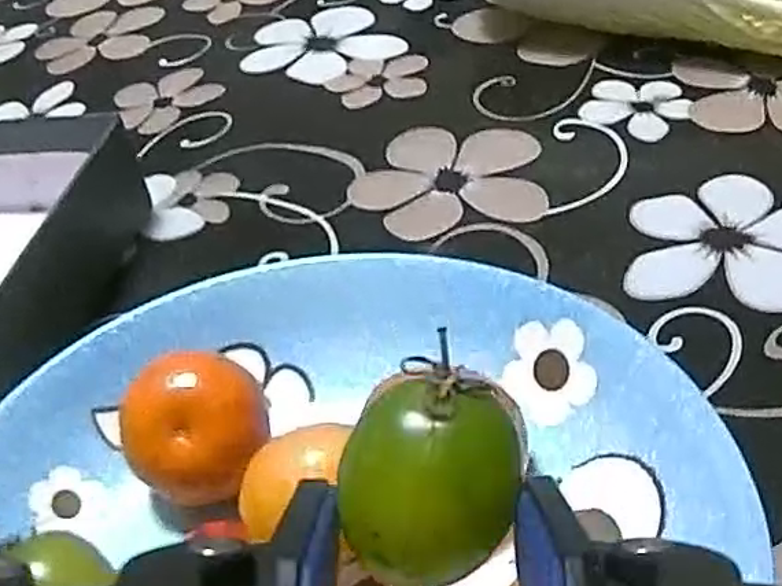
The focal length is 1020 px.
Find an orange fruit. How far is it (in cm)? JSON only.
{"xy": [194, 409], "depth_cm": 24.3}
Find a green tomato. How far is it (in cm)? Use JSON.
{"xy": [430, 472], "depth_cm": 13.2}
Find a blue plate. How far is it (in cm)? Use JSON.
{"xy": [635, 448], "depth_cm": 23.8}
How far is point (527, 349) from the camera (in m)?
0.265
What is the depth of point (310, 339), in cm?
28.4
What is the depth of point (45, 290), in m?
0.302
